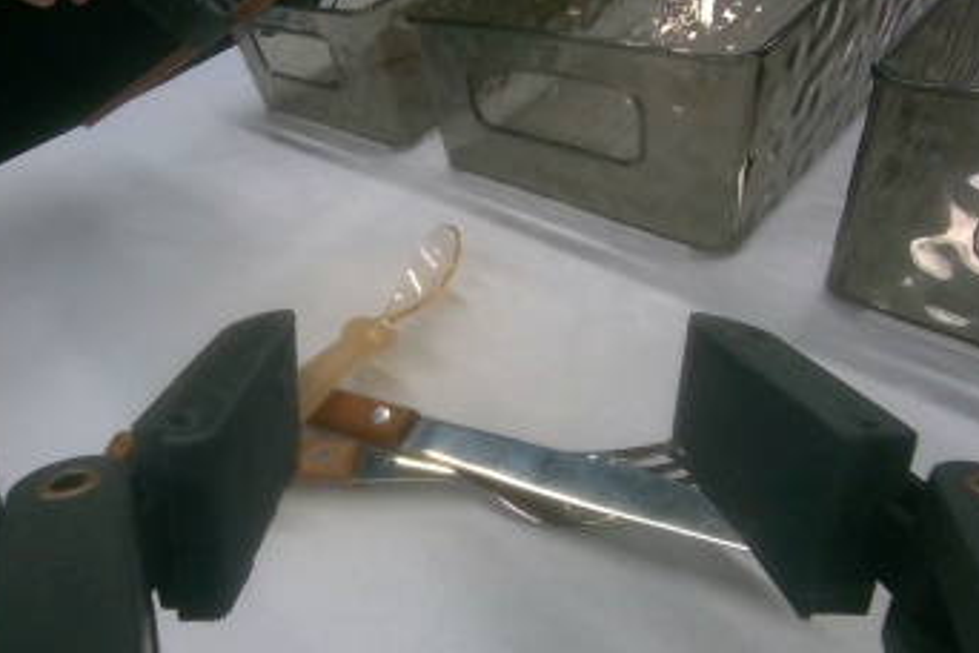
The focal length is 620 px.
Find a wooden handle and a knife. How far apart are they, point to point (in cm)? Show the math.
Wooden handle: at (379, 422), depth ~ 19.5 cm
Knife: at (622, 491), depth ~ 16.5 cm
Difference across the image ~ 6.8 cm
Depth difference = 19.5 - 16.5 = 3.0 cm
Total distance = sqrt(difference across the image**2 + depth difference**2) = sqrt(6.8**2 + 3.0**2) = 7.4 cm
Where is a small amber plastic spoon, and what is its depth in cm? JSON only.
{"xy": [367, 333], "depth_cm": 21.4}
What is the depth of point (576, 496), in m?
0.167
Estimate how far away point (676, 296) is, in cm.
22.1
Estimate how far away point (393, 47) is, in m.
0.306
